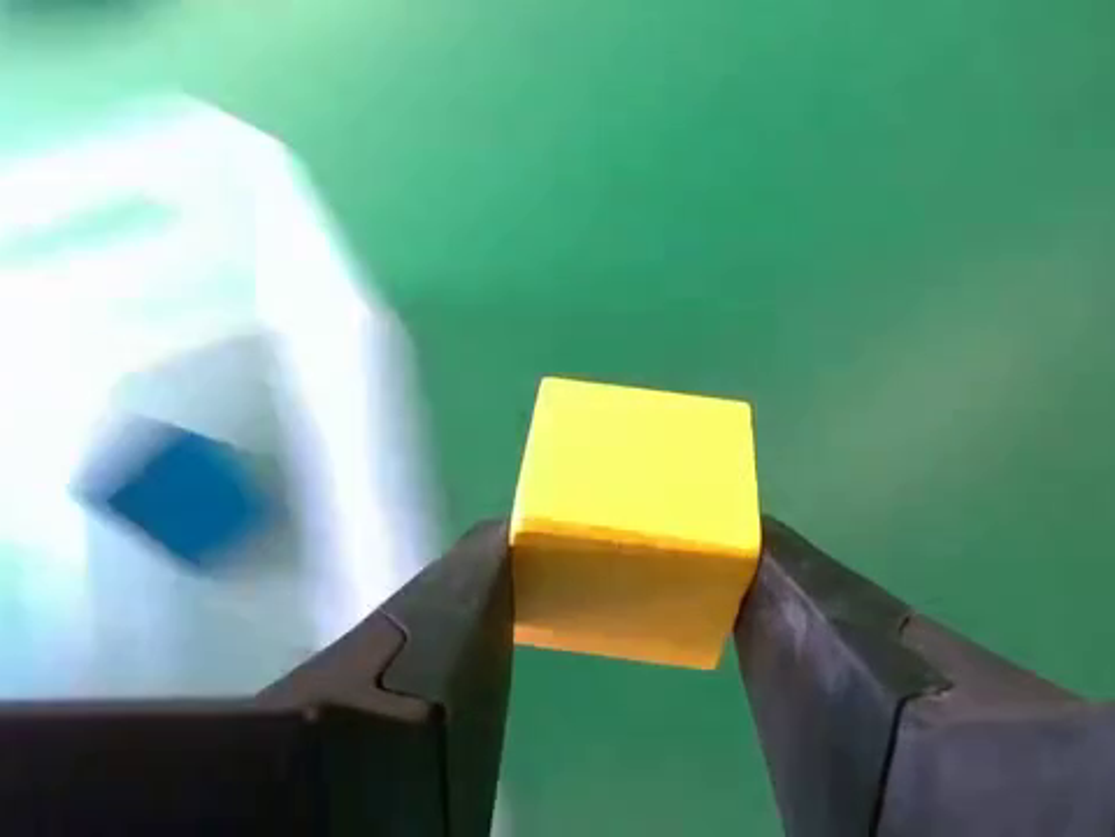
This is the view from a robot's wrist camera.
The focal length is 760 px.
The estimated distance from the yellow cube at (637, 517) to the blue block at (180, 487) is 7 inches.
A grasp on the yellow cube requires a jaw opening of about 1 inch.
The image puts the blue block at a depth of 9 inches.
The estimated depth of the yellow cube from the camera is 4 inches.
